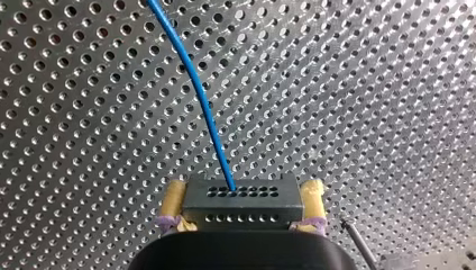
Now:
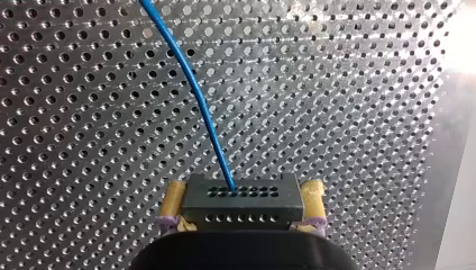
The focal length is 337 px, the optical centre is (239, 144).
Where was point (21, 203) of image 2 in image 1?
[44, 54]
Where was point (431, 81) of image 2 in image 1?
out of view
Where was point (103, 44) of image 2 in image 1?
out of view
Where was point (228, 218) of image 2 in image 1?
moved
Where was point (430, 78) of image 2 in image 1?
out of view
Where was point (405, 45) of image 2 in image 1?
out of view
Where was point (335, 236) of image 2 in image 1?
[427, 97]
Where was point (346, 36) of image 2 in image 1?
out of view
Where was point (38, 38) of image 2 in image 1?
out of view
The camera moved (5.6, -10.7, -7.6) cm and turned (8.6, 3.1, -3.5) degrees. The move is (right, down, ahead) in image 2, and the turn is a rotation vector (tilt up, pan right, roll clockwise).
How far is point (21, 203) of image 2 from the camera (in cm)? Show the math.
Same point in image 1: (44, 54)
Lens distortion: small
Corrected for the turn = (44, 54) rotated by (-8.6, -3.1, 3.5) degrees = (30, 92)
Parallax in y = 92 - 203 = -111 px
Pixels from centre = 92 - 144 = -52 px
Depth = (focal length · move down - pixels from centre · move ahead) / parallax = (337 · (-10.7) - (-52) · (-7.6)) / (-111) = (-3605.9 - 395.2) / (-111) = -4001.1 / (-111) = 36.0 cm
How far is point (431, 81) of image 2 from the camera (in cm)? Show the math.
Same point in image 1: out of view, so can't triangulate
Depth by eye ≈ 40.4 cm
